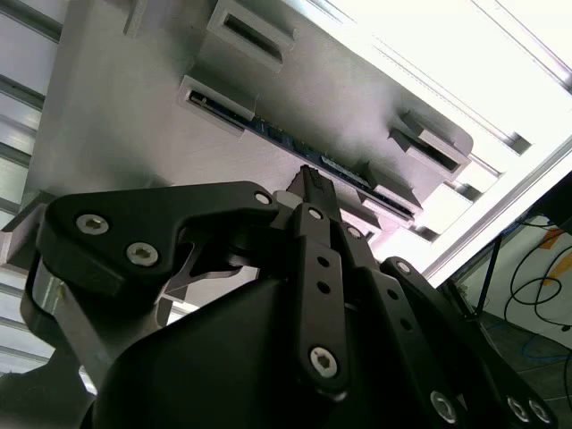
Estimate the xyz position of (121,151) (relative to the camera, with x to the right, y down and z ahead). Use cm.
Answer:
(-9.2, -3.4, 19.8)

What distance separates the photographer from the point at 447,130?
19.9 cm

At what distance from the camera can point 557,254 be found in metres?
1.24

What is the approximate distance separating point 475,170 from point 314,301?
0.611 feet

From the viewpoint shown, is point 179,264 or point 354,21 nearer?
point 179,264

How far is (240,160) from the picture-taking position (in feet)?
0.67

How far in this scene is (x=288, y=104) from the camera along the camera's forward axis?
0.612 ft

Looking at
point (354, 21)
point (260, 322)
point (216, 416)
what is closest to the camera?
point (216, 416)

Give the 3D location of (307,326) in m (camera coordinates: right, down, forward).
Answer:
(0.005, 0.023, 0.072)

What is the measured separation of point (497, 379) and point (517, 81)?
0.17 meters

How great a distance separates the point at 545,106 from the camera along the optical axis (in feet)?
0.65

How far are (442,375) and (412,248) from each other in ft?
0.62

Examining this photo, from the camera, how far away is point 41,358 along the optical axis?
1.021 ft

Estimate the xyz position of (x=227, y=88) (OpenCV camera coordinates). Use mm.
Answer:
(-28, -59, 171)

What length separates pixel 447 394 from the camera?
7.1 cm

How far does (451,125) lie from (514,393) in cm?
15.2

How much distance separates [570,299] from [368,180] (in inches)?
66.21

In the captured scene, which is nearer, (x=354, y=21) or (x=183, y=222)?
(x=183, y=222)

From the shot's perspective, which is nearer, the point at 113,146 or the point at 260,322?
the point at 260,322

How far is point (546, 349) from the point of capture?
1.65m

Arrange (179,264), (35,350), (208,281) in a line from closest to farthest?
(179,264) < (208,281) < (35,350)

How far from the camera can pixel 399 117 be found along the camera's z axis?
0.19m
